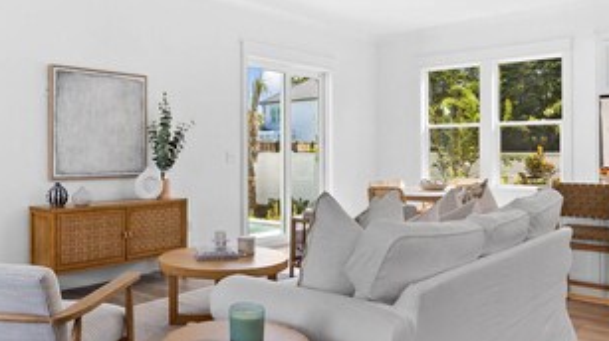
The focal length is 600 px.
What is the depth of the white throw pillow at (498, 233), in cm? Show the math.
Endpoints: (466, 218), (530, 228)
Actual size ≈ 29.3 cm
Size in pixels = sqrt((530 - 466)^2 + (228 - 218)^2) = 65 px
Depth = focal length * actual size / size in pixels = 600 * 29.3 / 65 = 270.5 cm
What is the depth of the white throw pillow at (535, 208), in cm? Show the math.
Endpoints: (503, 209), (554, 189)
Actual size ≈ 28.8 cm
Size in pixels = sqrt((554 - 503)^2 + (209 - 189)^2) = 55 px
Depth = focal length * actual size / size in pixels = 600 * 28.8 / 55 = 314.2 cm
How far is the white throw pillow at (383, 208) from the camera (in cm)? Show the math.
Endpoints: (355, 218), (405, 209)
Actual size ≈ 21.5 cm
Size in pixels = sqrt((405 - 355)^2 + (218 - 209)^2) = 51 px
Depth = focal length * actual size / size in pixels = 600 * 21.5 / 51 = 252.9 cm
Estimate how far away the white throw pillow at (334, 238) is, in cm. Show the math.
Endpoints: (331, 194), (315, 290)
Actual size ≈ 36.9 cm
Size in pixels = sqrt((331 - 315)^2 + (290 - 194)^2) = 97 px
Depth = focal length * actual size / size in pixels = 600 * 36.9 / 97 = 228.2 cm
